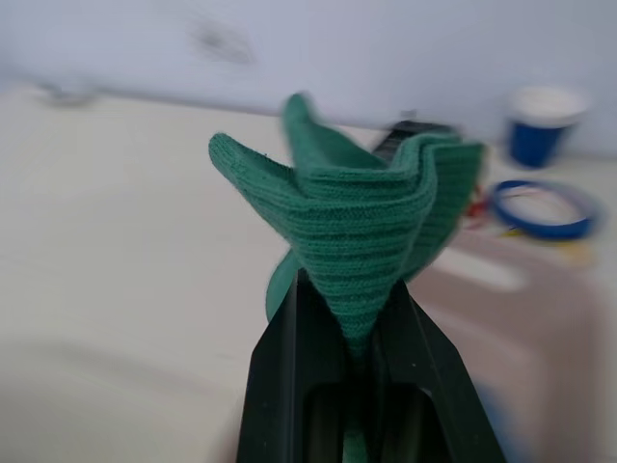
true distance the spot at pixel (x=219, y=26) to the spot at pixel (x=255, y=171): 61.7 cm
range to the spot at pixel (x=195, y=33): 61.3 cm
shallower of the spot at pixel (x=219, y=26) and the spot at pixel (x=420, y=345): The spot at pixel (x=420, y=345)
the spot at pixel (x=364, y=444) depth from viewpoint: 6.7 cm
